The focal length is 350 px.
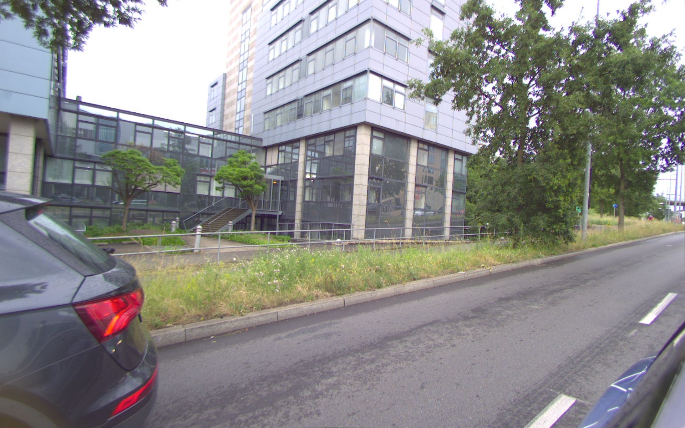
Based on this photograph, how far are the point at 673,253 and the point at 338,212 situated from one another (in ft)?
59.1

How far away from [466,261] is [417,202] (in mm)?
20693

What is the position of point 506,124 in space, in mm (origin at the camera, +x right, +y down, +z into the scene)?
(5802, -2839, 12183)

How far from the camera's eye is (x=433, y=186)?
95.3 ft

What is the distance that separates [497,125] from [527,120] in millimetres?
1132

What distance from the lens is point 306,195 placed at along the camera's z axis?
2987cm

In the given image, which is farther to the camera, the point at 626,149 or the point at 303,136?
the point at 303,136

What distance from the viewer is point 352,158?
25195 millimetres

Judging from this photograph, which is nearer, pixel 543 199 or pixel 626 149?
pixel 543 199

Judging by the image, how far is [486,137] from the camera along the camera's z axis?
45.5 ft

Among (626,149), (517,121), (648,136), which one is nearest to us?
(517,121)

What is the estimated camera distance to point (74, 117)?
2615 cm

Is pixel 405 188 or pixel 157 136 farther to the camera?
pixel 157 136

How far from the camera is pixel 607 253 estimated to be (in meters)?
13.2

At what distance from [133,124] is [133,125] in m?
0.10

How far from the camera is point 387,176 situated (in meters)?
25.8

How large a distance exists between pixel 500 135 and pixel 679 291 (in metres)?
7.31

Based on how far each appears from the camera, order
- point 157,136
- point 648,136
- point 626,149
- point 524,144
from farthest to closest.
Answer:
1. point 157,136
2. point 648,136
3. point 626,149
4. point 524,144

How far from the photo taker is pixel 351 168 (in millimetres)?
25027

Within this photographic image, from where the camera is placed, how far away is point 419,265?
7.87 metres

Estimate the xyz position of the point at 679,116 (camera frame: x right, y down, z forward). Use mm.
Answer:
(20923, -5524, 21690)

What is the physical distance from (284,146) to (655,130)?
27.4 m

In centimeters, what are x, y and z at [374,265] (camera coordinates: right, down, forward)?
(76, 112, 742)
